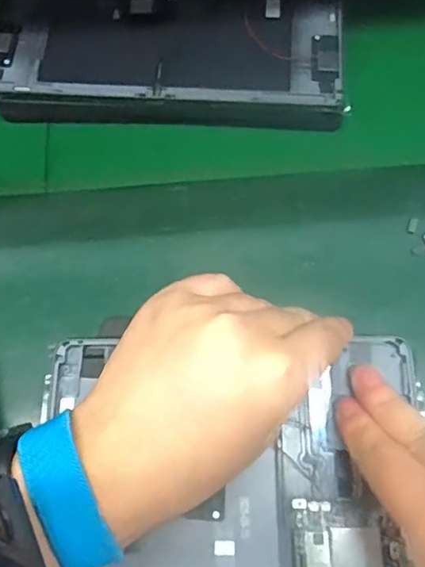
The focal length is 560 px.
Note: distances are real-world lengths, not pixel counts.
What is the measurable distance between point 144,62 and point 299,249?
0.574ft

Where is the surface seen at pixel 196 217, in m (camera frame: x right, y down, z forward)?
(-0.011, -0.043, 0.362)

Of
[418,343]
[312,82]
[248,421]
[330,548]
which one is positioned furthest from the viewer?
[312,82]

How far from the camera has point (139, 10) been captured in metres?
0.410

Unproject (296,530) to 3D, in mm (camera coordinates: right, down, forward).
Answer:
(36, 105, 242)

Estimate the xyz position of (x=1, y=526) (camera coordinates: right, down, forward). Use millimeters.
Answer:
(-57, 65, 154)

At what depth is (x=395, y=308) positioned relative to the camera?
0.343 meters

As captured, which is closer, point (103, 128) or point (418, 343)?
point (418, 343)

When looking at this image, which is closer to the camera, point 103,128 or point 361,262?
point 361,262

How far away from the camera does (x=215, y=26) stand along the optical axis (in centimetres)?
40.2

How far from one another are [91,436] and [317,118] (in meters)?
0.274

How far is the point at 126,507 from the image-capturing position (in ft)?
0.649

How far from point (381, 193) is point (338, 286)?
7.0cm

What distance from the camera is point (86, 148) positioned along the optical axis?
0.404m

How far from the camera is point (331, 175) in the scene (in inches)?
14.53

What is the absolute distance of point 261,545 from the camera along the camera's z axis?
0.243 metres

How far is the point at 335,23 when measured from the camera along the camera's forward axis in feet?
1.313

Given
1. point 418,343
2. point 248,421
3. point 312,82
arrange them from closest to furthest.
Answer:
1. point 248,421
2. point 418,343
3. point 312,82

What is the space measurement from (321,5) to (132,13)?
14.1 centimetres

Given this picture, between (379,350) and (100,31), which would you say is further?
(100,31)

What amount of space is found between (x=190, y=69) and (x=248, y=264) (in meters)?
0.147

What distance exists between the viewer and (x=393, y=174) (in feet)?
1.206

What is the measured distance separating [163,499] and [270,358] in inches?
2.47
